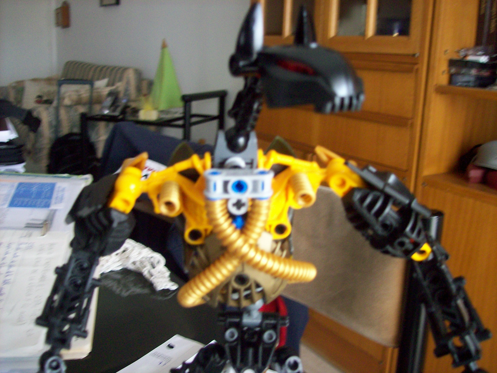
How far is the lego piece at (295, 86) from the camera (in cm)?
20.3
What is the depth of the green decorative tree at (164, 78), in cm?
255.7
